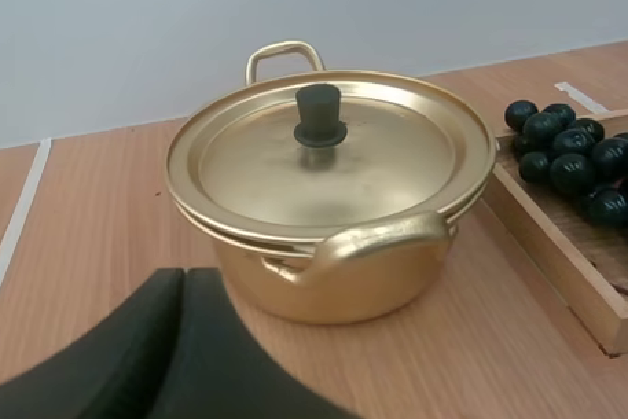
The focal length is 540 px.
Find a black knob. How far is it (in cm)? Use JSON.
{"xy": [320, 129], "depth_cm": 27.4}
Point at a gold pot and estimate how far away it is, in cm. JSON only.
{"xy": [330, 183], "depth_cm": 25.4}
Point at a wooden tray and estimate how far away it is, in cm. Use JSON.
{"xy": [627, 308], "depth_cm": 22.9}
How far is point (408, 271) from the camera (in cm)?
24.7
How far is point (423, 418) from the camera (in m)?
0.227
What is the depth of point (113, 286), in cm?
32.1
